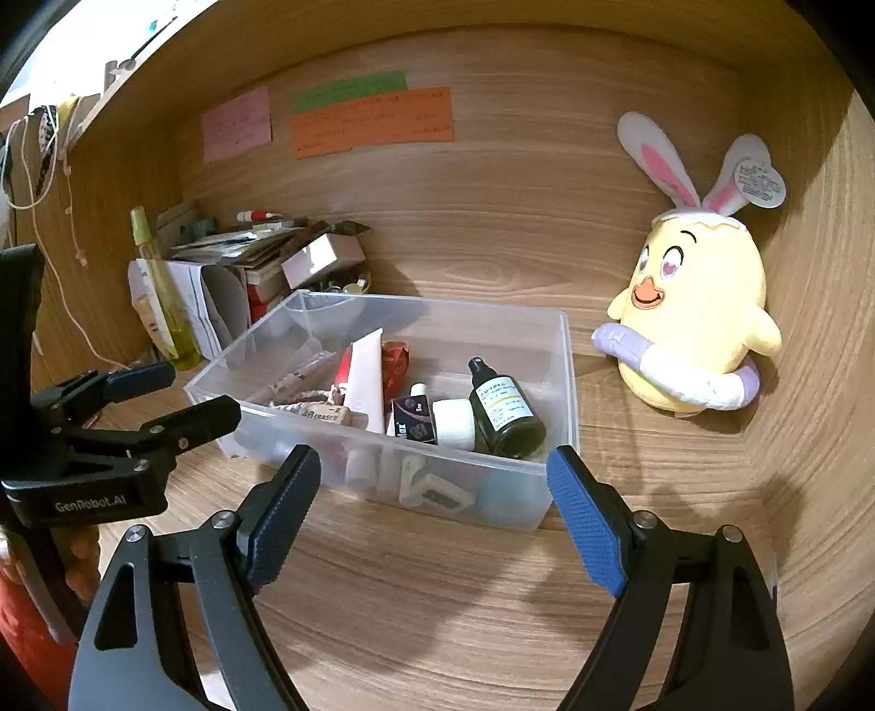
the dark green bottle width across:
1.5in.
the dark green bottle camera distance:
8.3in.
